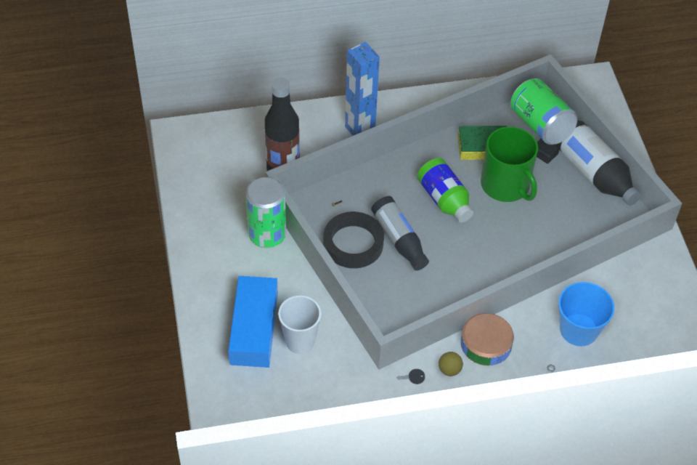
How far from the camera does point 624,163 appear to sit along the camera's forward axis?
90.03 inches

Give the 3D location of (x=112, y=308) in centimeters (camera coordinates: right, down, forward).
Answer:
(-53.7, 17.3, 298.0)

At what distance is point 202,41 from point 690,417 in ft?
3.915

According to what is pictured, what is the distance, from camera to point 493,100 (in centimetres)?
244.7

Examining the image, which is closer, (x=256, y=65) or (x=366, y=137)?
(x=366, y=137)

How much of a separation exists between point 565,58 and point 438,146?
0.410 m

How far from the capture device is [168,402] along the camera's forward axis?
284.1cm

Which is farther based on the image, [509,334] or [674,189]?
[674,189]

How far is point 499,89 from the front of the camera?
2428mm

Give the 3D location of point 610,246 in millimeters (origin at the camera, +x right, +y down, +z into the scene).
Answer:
(449, 24, 2235)

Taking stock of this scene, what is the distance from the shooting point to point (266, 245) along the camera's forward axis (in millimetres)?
2257

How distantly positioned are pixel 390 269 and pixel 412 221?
0.364ft

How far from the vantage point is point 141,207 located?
3.151 metres

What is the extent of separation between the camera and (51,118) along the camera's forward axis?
331.1cm

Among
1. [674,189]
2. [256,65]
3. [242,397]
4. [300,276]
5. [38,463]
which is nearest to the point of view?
[242,397]

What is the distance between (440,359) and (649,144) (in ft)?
4.621

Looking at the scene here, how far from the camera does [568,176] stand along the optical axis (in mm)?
2375
